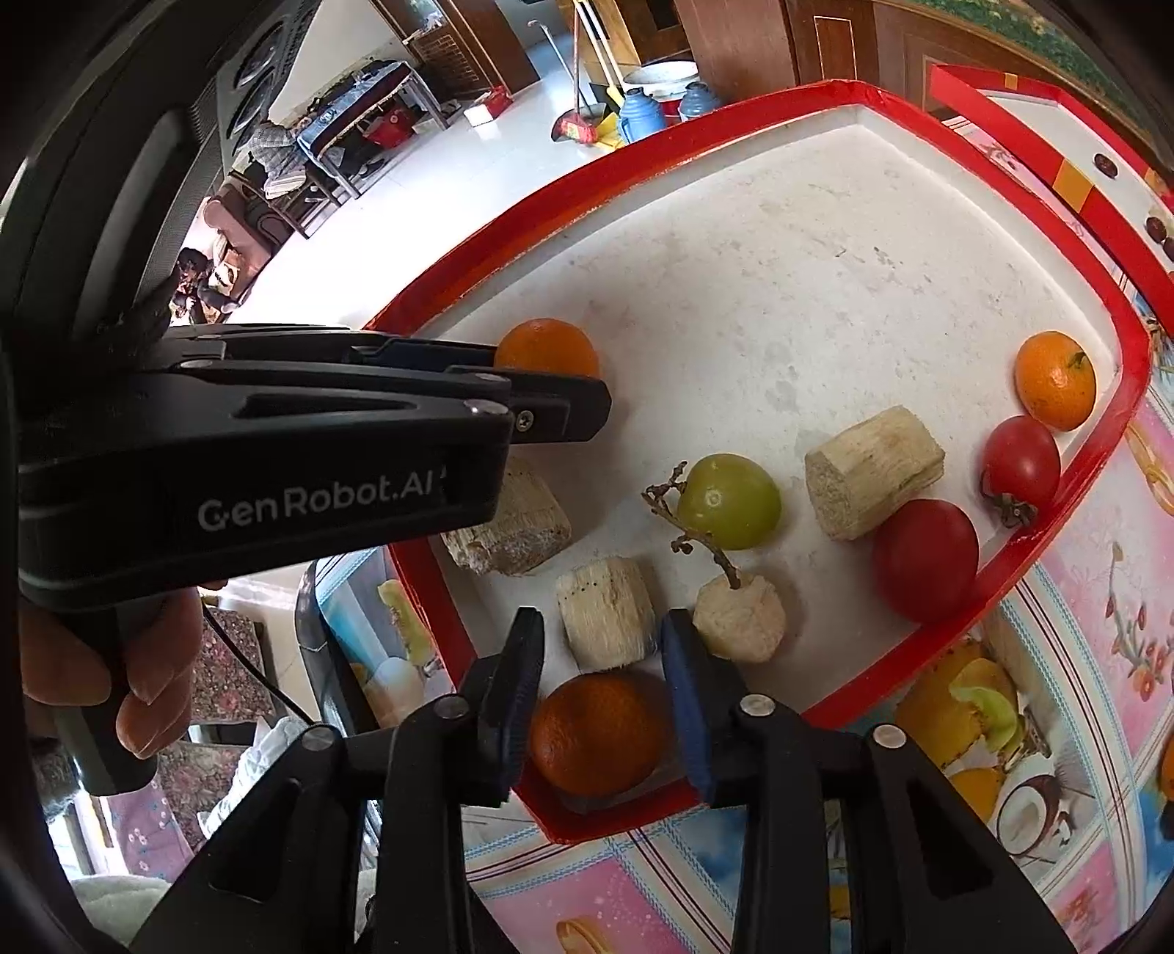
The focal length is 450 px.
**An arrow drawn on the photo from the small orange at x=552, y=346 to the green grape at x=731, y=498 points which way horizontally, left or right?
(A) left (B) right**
B

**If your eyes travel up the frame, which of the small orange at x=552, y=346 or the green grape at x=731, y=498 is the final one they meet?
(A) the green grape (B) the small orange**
B

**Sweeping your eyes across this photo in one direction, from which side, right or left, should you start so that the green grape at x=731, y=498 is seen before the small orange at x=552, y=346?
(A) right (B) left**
A

